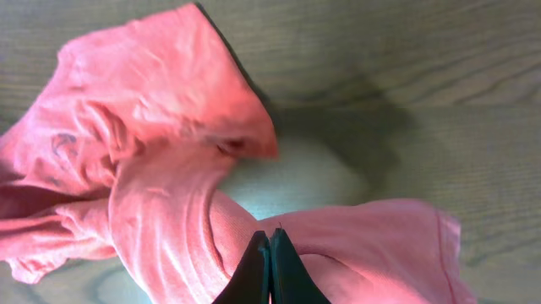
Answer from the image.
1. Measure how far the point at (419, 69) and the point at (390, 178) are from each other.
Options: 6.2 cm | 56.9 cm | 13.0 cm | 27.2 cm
13.0 cm
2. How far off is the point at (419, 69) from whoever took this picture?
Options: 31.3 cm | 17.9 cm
31.3 cm
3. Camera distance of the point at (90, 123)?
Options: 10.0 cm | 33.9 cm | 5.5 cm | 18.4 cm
33.9 cm
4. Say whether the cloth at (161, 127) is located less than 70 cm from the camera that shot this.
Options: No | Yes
Yes
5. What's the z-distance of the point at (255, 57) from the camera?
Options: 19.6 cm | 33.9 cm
33.9 cm
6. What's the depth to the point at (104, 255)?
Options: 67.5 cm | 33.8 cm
33.8 cm
